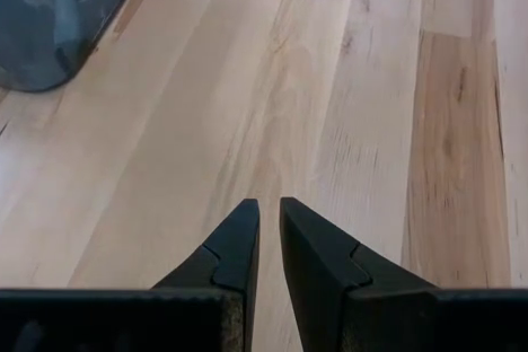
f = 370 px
Before grasping the grey bin located at 7,29, what lateral and vertical alignment move is needed? (Unit: m)
0.12 m left / 0.05 m up

Along the gripper's pointing direction, how far is the fingertip plane from the grey bin located at 7,29? (Unit: m)
0.08 m

